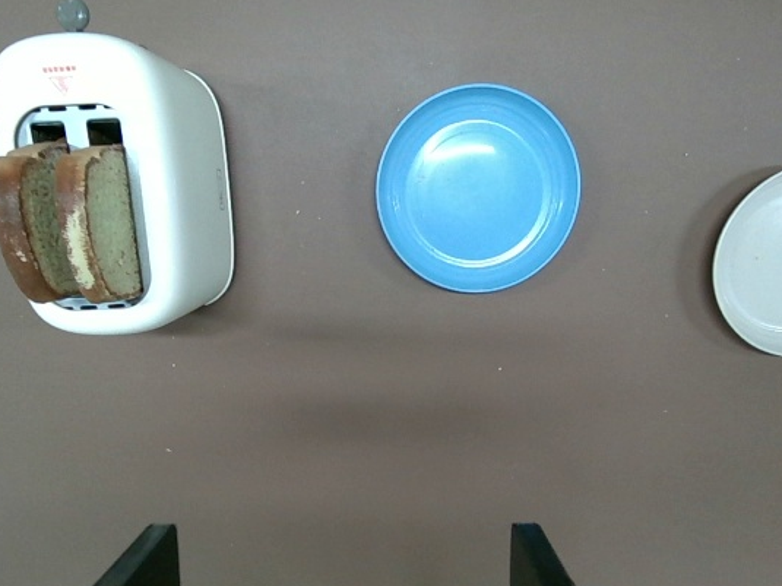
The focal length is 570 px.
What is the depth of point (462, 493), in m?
0.641
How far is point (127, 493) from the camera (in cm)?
64.4
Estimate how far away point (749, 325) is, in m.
0.583
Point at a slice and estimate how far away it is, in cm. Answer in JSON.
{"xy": [92, 187], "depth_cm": 36.0}
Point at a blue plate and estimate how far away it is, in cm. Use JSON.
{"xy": [480, 180], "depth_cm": 55.9}
